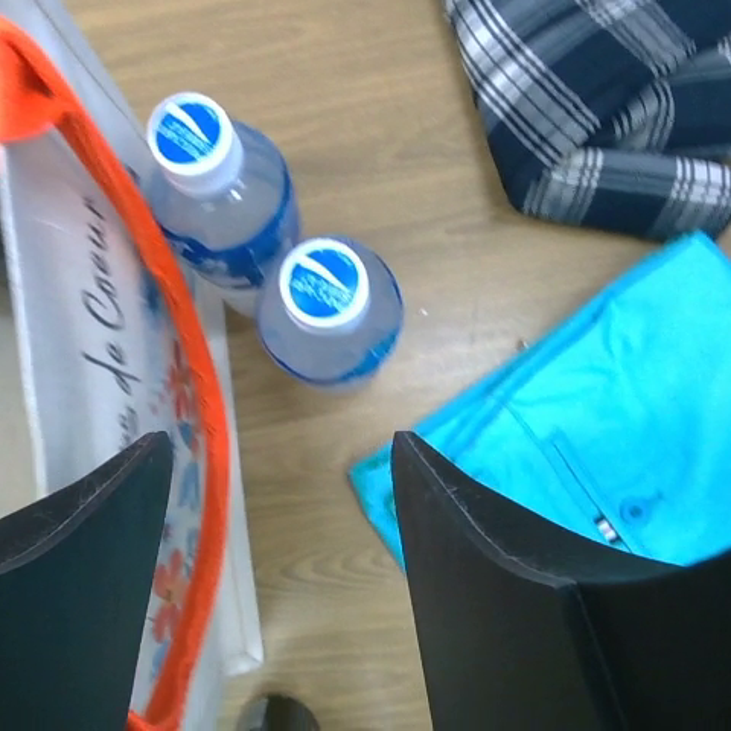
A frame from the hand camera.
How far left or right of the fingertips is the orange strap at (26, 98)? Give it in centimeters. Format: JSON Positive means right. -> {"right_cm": -7.1}
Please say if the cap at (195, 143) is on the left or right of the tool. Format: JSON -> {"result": "left"}
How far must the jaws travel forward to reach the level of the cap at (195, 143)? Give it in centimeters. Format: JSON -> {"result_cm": 11.5}
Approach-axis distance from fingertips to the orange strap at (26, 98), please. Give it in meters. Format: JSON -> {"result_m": 0.085}
